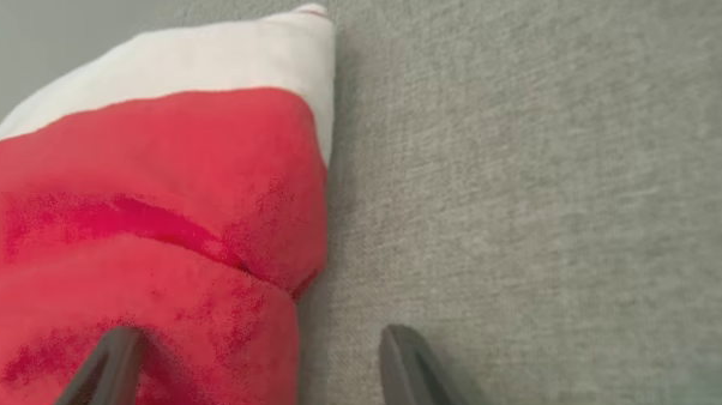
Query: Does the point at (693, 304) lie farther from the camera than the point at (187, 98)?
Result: nope
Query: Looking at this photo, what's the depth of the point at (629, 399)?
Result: approx. 9.0 centimetres
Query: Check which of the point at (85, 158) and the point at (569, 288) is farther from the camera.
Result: the point at (85, 158)
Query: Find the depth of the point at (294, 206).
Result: approx. 12.3 centimetres
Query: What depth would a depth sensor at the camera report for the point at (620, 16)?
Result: approx. 12.0 centimetres
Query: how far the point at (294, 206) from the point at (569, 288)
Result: approx. 5.3 centimetres
